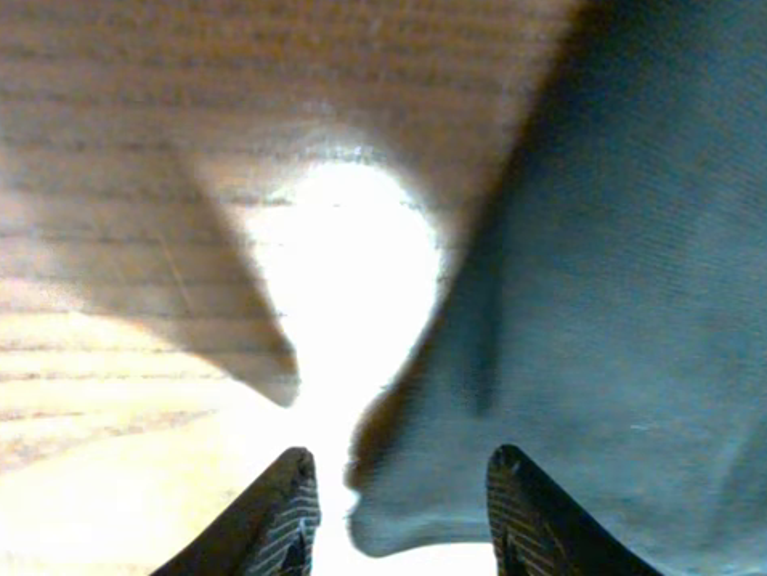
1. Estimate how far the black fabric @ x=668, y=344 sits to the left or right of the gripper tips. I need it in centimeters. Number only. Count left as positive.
-5.2
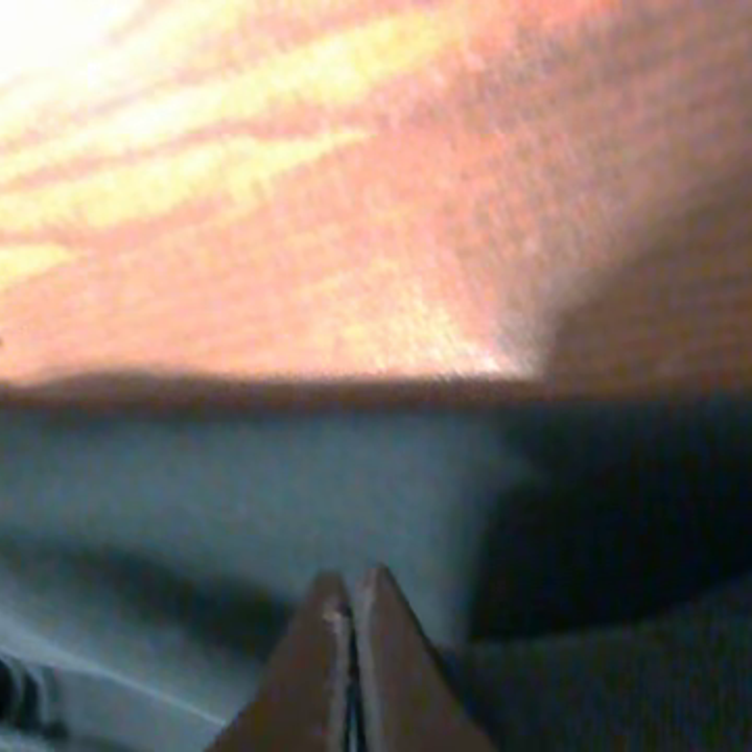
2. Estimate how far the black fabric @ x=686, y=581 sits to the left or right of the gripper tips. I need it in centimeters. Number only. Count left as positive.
-5.6
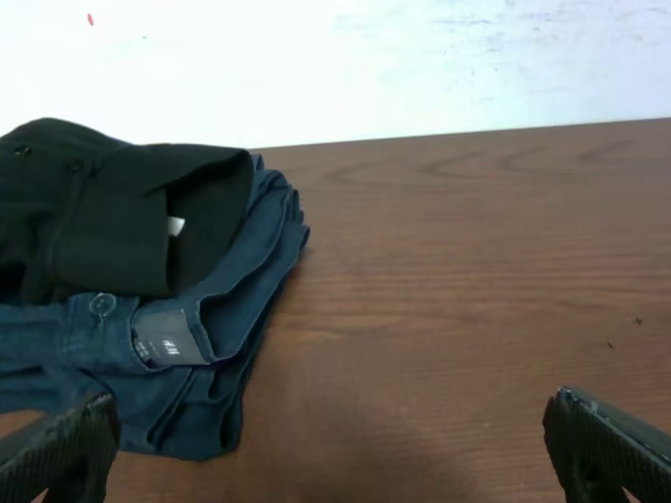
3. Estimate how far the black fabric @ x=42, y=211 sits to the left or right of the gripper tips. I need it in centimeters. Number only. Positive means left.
+17.8
